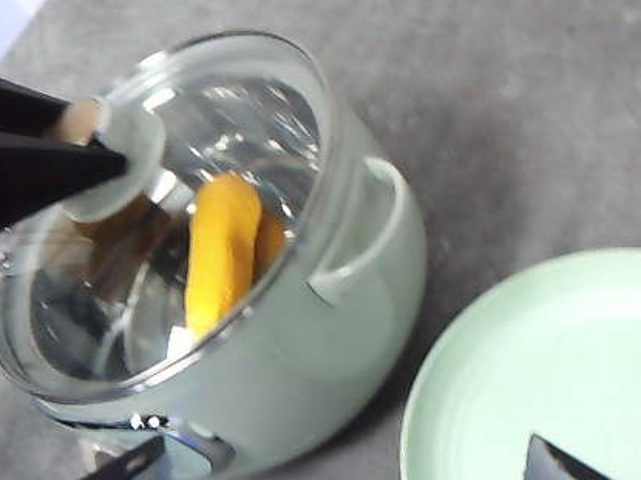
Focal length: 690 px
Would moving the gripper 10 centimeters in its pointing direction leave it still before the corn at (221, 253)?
yes

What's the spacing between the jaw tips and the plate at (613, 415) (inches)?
10.1 inches

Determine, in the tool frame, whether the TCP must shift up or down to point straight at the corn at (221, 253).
down

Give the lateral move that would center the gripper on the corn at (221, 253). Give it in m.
left by 0.075 meters

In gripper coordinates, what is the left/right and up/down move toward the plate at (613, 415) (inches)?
right by 5.3 inches, down by 4.0 inches

